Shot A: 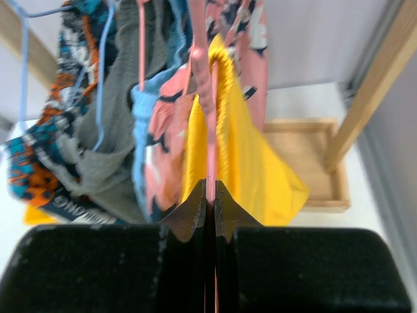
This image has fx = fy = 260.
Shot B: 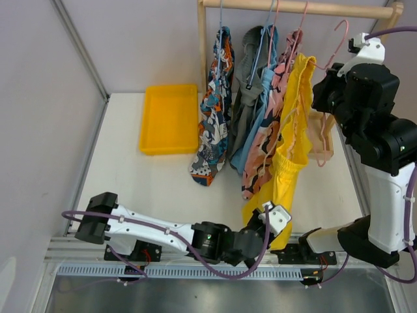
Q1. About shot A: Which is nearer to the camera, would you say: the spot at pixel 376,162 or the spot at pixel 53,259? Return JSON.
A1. {"value": "spot at pixel 53,259"}

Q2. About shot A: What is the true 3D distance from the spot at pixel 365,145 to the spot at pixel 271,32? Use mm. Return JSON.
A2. {"value_mm": 381}

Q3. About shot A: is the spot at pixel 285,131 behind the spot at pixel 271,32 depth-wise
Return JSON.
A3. {"value": true}

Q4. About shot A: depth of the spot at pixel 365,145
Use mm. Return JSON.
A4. {"value_mm": 675}

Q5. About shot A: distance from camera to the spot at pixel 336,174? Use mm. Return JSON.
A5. {"value_mm": 606}

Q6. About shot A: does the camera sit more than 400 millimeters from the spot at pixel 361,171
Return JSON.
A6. {"value": true}

